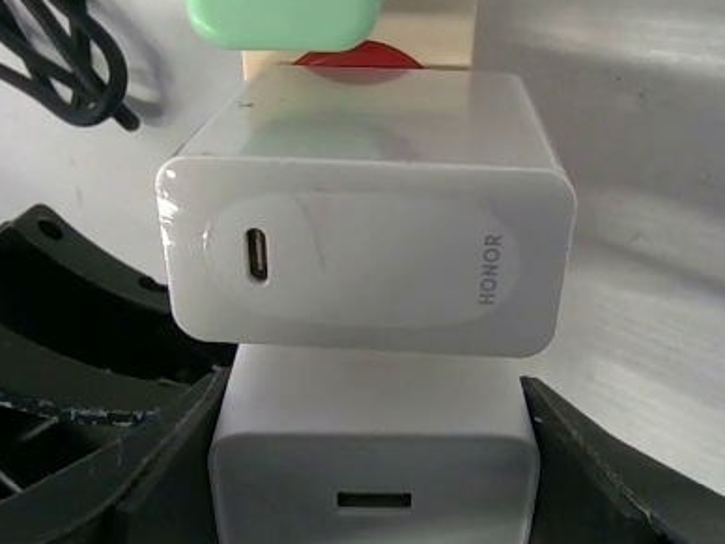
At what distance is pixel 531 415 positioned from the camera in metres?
0.119

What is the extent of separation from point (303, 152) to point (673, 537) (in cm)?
6.8

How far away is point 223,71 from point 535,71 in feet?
0.429

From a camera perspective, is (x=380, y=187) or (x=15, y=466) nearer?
(x=380, y=187)

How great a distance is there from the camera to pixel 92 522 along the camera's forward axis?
75mm

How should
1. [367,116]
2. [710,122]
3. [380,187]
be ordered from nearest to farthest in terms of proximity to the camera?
[380,187] → [367,116] → [710,122]

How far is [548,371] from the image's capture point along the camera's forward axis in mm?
216

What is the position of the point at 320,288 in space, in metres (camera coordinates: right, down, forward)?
(-0.006, 0.003, 0.107)

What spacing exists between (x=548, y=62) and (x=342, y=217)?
92mm

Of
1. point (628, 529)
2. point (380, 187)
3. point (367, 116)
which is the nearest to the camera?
point (628, 529)

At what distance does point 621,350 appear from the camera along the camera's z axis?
193mm

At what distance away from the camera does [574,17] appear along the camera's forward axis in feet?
0.532

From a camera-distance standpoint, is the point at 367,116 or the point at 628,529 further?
the point at 367,116

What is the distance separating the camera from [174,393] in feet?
0.602

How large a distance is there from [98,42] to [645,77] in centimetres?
22.7

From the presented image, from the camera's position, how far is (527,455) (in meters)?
0.112

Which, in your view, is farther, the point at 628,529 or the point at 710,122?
the point at 710,122

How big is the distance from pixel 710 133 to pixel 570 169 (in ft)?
0.118

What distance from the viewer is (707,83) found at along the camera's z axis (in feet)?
0.483

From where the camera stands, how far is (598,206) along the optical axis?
17.8 centimetres

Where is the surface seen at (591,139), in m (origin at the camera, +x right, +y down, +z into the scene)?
(0.054, -0.031, 0.172)

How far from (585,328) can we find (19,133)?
0.368 metres

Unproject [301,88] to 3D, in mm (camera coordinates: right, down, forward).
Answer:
(-11, -34, 139)
